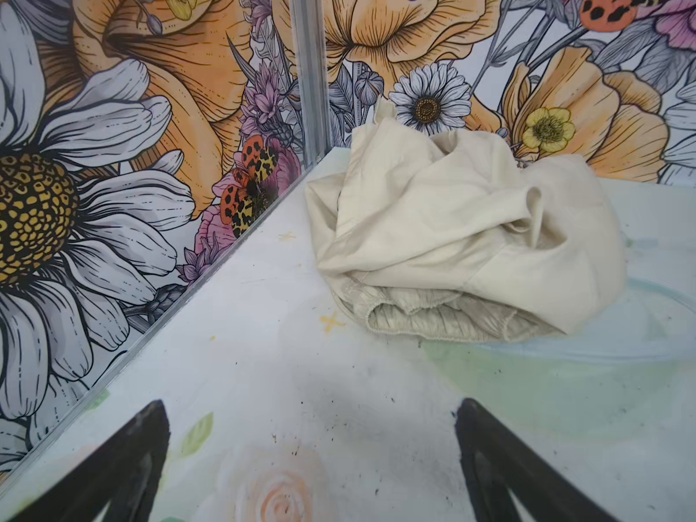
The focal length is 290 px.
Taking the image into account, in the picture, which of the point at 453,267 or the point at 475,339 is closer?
the point at 453,267

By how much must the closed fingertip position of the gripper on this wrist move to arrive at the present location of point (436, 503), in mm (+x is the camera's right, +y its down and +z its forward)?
(64, 87, 93)

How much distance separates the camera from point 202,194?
0.355 meters

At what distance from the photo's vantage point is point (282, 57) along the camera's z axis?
1.431 feet

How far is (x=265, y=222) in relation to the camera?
388mm

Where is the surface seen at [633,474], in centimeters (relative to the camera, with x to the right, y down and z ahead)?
(16.8, 11.9, 20.0)

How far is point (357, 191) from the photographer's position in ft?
1.011

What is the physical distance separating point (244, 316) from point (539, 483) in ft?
0.847

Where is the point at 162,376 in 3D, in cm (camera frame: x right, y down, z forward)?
(-16.1, 9.4, 24.0)

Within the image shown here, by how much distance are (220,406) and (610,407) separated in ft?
0.913

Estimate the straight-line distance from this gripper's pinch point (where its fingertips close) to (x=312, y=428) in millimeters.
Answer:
137

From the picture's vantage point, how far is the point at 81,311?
25.5 centimetres

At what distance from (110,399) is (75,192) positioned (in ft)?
0.553

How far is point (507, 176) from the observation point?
0.306 meters

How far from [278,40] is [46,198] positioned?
1.182ft

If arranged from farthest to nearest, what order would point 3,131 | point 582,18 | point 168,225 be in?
point 582,18
point 168,225
point 3,131

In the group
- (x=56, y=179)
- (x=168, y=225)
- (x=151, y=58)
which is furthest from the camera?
(x=168, y=225)

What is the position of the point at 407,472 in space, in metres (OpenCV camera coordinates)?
(0.037, 0.127, 0.197)

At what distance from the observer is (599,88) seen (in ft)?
1.310

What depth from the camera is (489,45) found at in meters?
0.410

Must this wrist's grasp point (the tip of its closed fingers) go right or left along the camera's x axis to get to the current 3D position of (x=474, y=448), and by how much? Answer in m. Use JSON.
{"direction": "right", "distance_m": 0.049}

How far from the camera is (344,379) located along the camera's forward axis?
0.786ft

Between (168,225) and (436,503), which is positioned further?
(168,225)

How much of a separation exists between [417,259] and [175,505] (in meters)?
0.226

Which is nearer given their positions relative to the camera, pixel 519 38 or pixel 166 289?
pixel 166 289

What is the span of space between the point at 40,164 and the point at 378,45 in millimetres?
453

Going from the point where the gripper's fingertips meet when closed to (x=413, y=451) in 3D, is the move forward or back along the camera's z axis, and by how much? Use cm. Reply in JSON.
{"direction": "forward", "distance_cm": 11.0}
